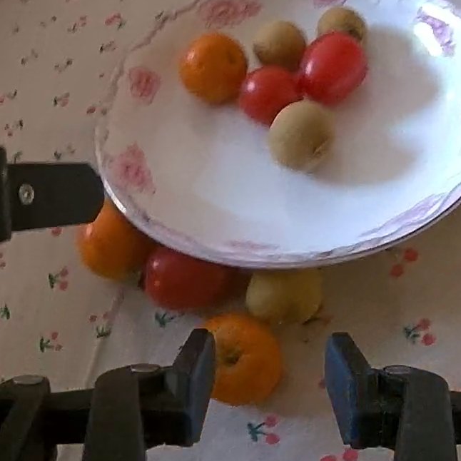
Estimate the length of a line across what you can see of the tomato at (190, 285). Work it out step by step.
True span ≈ 3.3 cm
Edge pixels: (143, 271), (226, 297)
Span in the image = sqrt((226 - 143)^2 + (297 - 271)^2) = 87 px
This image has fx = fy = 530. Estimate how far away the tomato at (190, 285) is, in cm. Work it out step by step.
Distance from the camera = focal length * true span / span in the image = 530 * 3.3 / 87 = 20.1 cm
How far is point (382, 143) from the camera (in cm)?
23.3
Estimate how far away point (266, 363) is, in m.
0.182
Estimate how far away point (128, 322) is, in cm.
21.6
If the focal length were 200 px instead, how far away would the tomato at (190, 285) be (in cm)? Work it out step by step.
Distance from the camera = focal length * true span / span in the image = 200 * 3.3 / 87 = 7.6 cm
